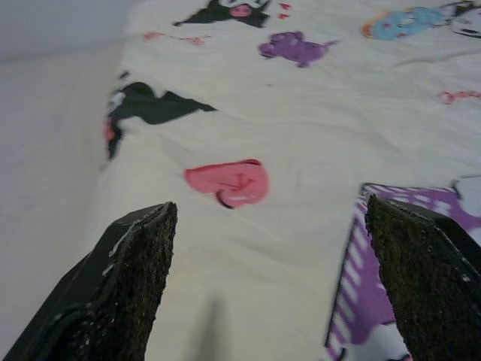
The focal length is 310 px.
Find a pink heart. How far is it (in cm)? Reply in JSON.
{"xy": [229, 182], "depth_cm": 27.2}
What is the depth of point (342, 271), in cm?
21.1
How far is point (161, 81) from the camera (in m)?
0.418
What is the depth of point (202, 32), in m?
0.581
